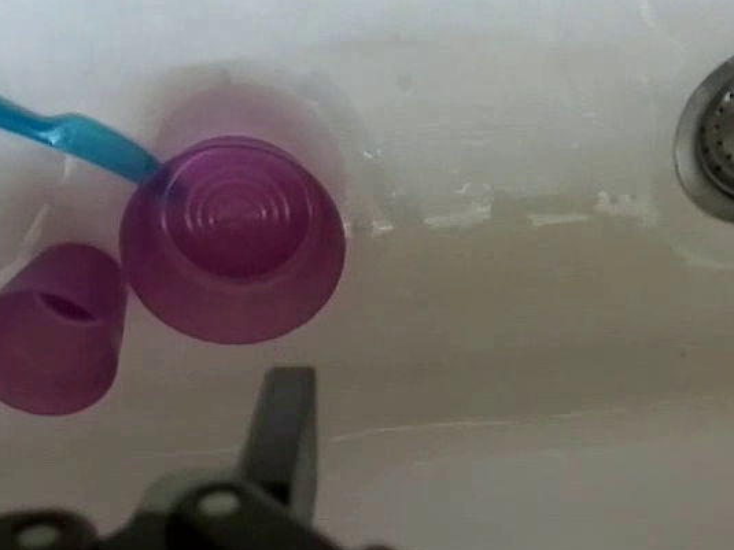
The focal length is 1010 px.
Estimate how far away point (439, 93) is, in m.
0.552
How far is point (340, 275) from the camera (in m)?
0.543
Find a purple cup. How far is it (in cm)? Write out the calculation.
Pixel: (45, 332)
Endpoints: (32, 414), (57, 245)
Size in the image = √((57 − 32)² + (414 − 245)²) = 171 px
Real size ≈ 9.9 cm
Distance = focal length × real size / size in the image = 1010 × 9.9 / 171 = 58.5 cm
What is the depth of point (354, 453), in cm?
64.4
